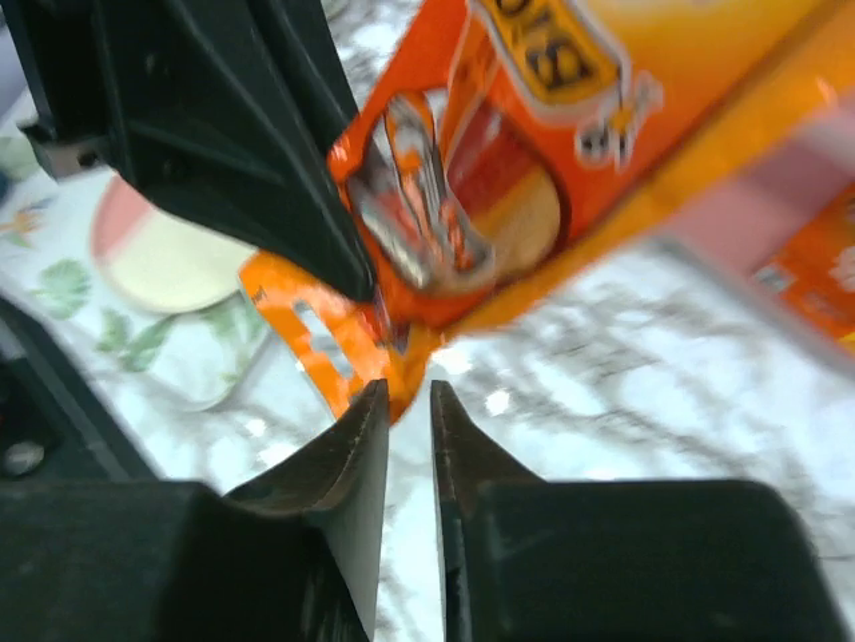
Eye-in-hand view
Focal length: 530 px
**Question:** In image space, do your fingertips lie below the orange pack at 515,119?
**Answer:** yes

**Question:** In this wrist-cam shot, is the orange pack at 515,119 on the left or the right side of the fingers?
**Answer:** right

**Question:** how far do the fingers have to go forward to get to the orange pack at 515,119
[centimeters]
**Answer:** about 0.5 cm

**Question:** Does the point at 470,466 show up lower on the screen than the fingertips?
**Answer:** yes

